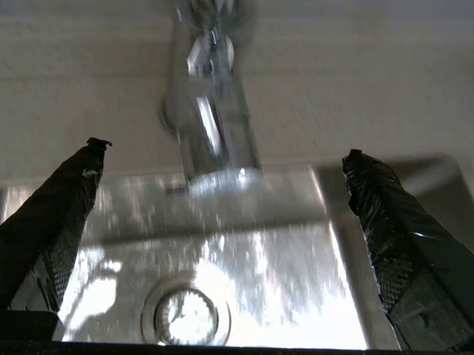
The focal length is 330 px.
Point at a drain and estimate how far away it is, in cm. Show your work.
Location: (186, 309)
Opposite edges: (143, 309), (228, 309)
Span in the image = 228 - 143 = 85 px
True span ≈ 10.9 cm
Distance from the camera = focal length · true span / span in the image = 330 · 10.9 / 85 = 42.3 cm
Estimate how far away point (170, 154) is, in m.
0.27
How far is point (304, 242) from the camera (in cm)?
45.6
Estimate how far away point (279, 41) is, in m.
0.29
